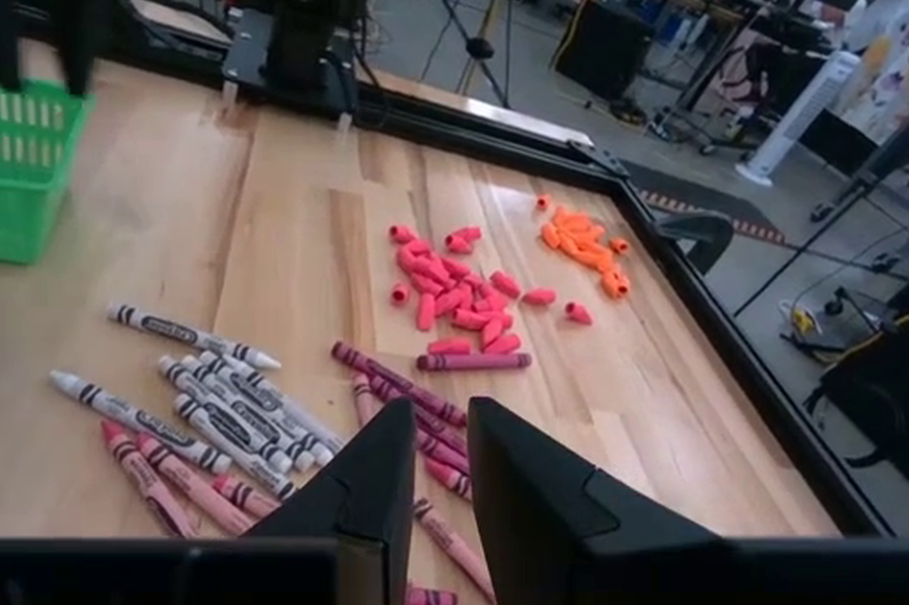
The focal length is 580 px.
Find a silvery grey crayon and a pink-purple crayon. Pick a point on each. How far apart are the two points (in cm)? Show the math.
Silvery grey crayon: at (104, 403), depth ≈ 24.9 cm
Pink-purple crayon: at (514, 360), depth ≈ 36.3 cm
Offset in the image plane ≈ 20.1 cm
Depth offset = 36.3 - 24.9 = 11.4 cm
Straight-line distance = √(offset in the image plane² + depth offset²) = √(20.1² + 11.4²) = 23.1 cm
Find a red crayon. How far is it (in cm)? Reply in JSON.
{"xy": [164, 504], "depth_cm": 22.3}
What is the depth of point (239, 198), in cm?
41.1
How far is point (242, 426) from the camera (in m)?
0.263
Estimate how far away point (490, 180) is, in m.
0.576
